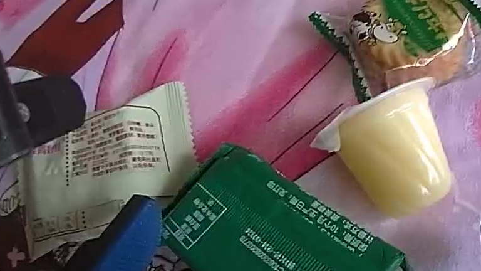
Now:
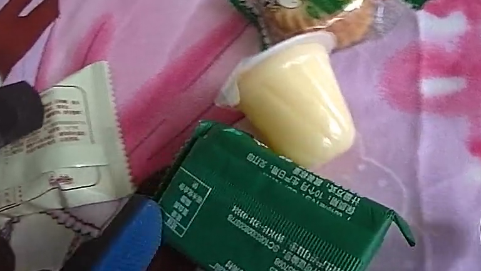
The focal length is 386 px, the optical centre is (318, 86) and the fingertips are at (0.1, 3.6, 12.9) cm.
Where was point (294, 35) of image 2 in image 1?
[395, 76]
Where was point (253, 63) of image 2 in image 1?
[357, 109]
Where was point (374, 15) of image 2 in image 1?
[466, 55]
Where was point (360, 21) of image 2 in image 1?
[453, 59]
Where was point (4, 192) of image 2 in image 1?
[64, 216]
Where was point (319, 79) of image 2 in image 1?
[421, 128]
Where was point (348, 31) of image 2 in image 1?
[443, 70]
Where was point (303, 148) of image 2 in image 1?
[401, 197]
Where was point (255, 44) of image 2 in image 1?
[347, 77]
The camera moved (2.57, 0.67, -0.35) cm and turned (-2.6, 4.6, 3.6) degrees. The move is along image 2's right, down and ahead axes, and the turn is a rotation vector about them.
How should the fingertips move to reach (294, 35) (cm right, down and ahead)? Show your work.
In image 1: (395, 76)
Lens distortion: small
With the camera's turn undone = (395, 76) rotated by (2.6, -4.6, -3.6) degrees = (362, 55)
Disparity in x = 362 - 294 = 68 px
Pixels from centre = 362 - 318 = 44 px
Depth = (focal length * move right - pixels from centre * move ahead) / disparity = (386 * 2.57 - 44 * (-0.35)) / 68 = (992.02 - (-15.4)) / 68 = 1007.42 / 68 = 14.8 cm
Right of the camera = (x - centre x) * depth / focal length = (294 - 318) * 14.8 / 386 = -0.9 cm
Down from the camera = (y - centre y) * depth / focal length = (35 - 86) * 14.8 / 386 = -2.0 cm
From the fingertips = (right, down, depth) - fingertips = (-0.9, -2.0, 14.8) - (0.1, 3.6, 12.9) = (-1.0, -5.6, 1.9) cm
If I closed now, would that point be between the fingertips? no
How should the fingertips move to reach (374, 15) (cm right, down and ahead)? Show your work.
In image 1: (466, 55)
Lens distortion: too large to triangulate
Depth by eye: about 16.3 cm
Right of the camera = (x - centre x) * depth / focal length = (374 - 318) * 16.3 / 386 = 2.4 cm
Down from the camera = (y - centre y) * depth / focal length = (15 - 86) * 16.3 / 386 = -3.0 cm
From the fingertips = (right, down, depth) - fingertips = (2.4, -3.0, 16.3) - (0.1, 3.6, 12.9) = (2.3, -6.6, 3.4) cm
If I closed now, would that point be between the fingertips? no
